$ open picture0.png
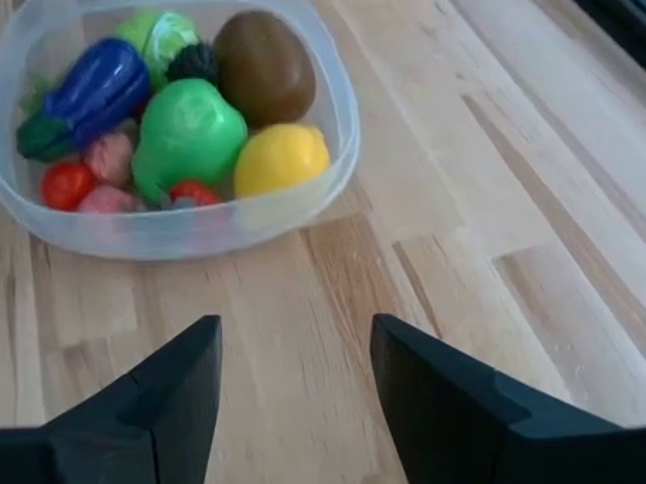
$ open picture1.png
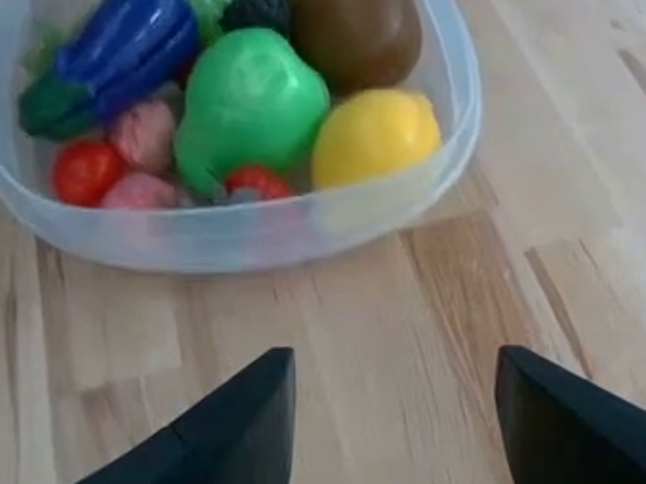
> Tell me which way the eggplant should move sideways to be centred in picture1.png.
right
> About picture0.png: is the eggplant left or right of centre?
left
